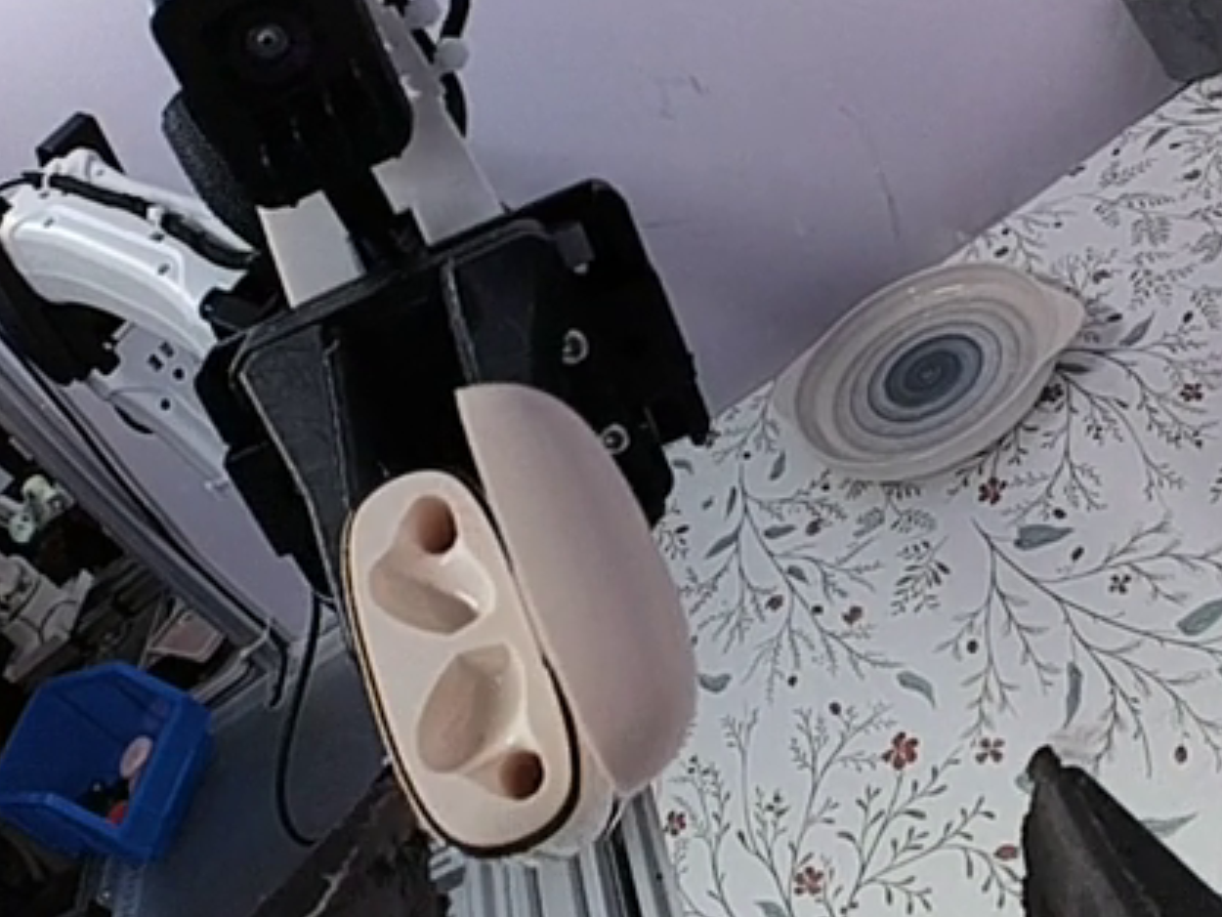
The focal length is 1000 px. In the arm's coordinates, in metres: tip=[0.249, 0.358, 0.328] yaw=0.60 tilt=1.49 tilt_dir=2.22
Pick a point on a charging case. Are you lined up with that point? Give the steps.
Charging case: pixel (517, 610)
Where the gripper would land if lowered vertically: below the image
Error right in the image: about -0.016 m
Error up in the image: about 0.026 m
Image right, in the arm's axes = (cos(yaw), sin(yaw)) = (cos(0.60), sin(0.60)) = (0.825, 0.565)
Image up, in the arm's axes = (-sin(yaw), cos(yaw)) = (-0.565, 0.825)
Move = error right * image right + error up * image up = -0.016 * (0.825, 0.565) + 0.026 * (-0.565, 0.825) = (-0.028, 0.012) m
Target = tip + move = (0.249, 0.358) + (-0.028, 0.012) = (0.221, 0.370) m
Length of the move = sqrt((-0.028)^2 + 0.012^2) = 0.030 m
Lined up (within 0.02 m)? 0.030 >= 0.02, so no
